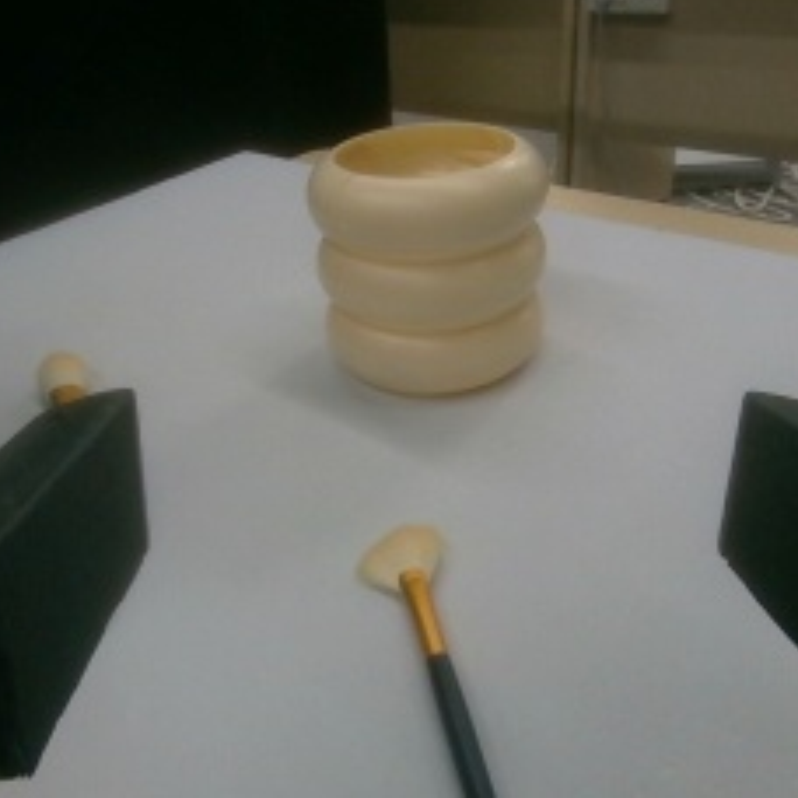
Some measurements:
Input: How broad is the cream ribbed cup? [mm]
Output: 96 mm
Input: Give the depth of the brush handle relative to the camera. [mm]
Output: 192 mm
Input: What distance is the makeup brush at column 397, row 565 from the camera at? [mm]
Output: 252 mm
